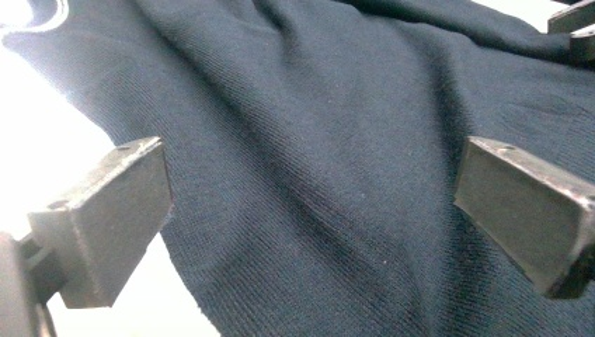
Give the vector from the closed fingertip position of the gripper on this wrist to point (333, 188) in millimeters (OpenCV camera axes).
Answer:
(13, 15, 44)

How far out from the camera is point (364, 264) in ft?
0.443

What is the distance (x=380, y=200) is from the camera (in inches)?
6.05

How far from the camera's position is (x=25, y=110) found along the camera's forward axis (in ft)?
0.588

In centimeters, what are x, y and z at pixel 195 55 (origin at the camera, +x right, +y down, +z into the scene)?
(-6.8, -7.6, 20.3)

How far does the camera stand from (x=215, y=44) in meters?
0.205

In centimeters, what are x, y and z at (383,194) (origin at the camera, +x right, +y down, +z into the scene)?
(4.4, 1.3, 15.7)

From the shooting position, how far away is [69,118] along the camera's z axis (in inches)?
6.99

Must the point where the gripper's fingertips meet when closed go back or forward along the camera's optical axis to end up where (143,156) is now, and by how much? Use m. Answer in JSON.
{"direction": "back", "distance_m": 0.034}

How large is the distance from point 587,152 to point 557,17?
0.174 meters

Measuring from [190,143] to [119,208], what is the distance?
4.28 inches

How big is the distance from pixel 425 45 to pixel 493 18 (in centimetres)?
10.7

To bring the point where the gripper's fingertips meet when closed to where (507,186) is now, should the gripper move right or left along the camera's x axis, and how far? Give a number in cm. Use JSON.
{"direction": "right", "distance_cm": 4.5}

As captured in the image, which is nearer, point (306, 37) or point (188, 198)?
point (188, 198)

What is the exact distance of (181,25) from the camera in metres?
0.215

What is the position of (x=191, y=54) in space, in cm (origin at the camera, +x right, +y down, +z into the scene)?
(-7.2, -7.7, 20.5)

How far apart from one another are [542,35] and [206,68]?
1.025 ft

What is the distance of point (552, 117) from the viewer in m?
0.213

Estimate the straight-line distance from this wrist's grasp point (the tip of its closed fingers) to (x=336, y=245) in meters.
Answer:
0.052

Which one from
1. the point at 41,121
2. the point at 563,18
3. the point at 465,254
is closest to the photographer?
the point at 465,254

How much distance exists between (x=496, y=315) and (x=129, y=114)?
0.204 meters

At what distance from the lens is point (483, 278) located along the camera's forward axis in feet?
0.423

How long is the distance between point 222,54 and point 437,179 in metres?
0.154

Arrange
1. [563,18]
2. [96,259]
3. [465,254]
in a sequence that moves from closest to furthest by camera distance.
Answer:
[96,259]
[465,254]
[563,18]

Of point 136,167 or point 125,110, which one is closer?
point 136,167

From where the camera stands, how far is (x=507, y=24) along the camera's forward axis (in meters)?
0.299

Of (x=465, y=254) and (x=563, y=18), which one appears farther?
(x=563, y=18)
